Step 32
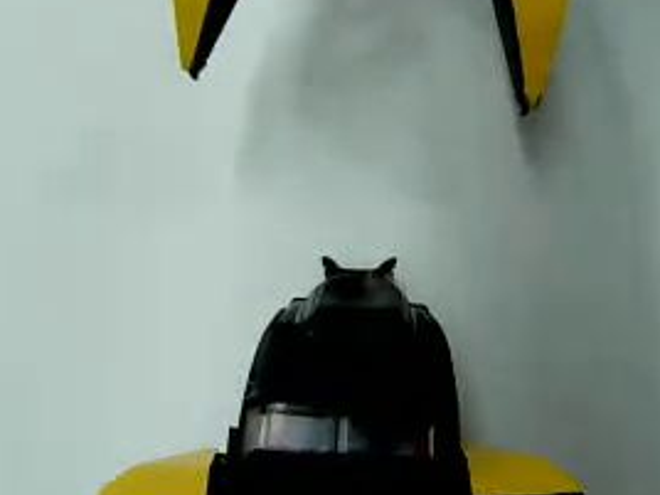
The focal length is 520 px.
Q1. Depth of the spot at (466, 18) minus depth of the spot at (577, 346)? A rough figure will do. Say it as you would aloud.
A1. Six centimetres

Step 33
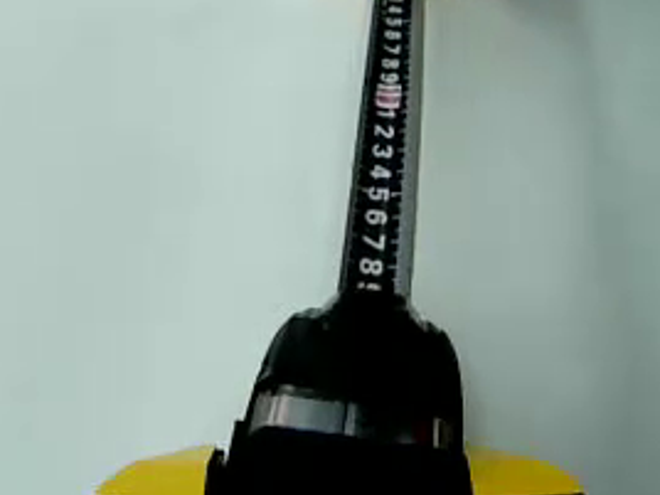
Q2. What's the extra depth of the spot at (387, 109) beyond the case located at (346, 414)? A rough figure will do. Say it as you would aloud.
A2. Thirteen centimetres

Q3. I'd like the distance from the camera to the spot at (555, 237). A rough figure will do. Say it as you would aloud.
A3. Twenty centimetres

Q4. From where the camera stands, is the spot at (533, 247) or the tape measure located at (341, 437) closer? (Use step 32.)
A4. The tape measure located at (341, 437)

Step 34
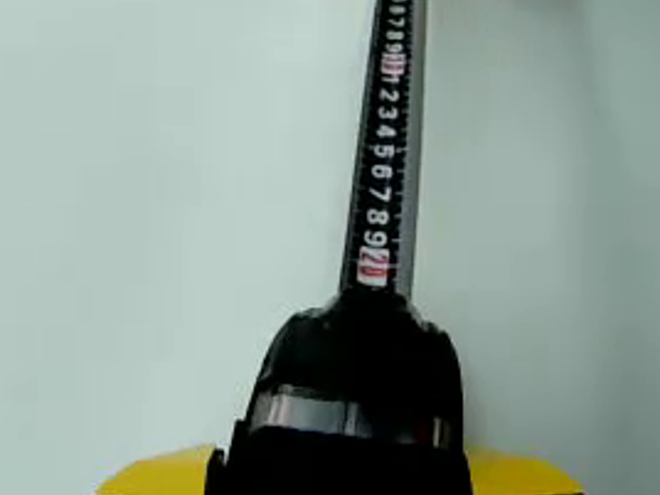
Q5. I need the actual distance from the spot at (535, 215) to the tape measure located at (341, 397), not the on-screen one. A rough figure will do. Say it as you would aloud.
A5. Fifteen centimetres

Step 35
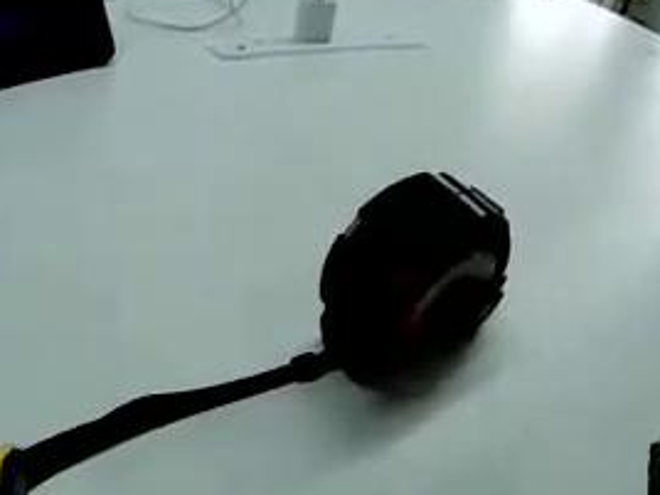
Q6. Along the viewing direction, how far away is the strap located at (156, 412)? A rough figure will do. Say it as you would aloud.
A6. Twenty centimetres

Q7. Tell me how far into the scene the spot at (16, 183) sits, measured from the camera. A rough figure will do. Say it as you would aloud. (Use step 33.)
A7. Twenty-two centimetres

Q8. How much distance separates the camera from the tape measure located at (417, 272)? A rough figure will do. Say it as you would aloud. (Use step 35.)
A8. Twenty centimetres

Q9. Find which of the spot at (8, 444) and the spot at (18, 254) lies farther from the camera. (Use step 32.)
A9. The spot at (18, 254)

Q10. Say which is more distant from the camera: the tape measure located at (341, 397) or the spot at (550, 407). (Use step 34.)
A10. The spot at (550, 407)

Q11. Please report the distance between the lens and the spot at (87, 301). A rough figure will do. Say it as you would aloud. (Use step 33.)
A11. Nineteen centimetres

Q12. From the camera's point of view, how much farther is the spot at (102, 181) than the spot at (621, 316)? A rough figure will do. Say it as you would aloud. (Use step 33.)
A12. Four centimetres

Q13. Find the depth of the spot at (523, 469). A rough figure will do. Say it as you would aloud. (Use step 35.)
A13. Twenty-one centimetres

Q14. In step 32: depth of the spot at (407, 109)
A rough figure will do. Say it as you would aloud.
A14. Twenty-one centimetres

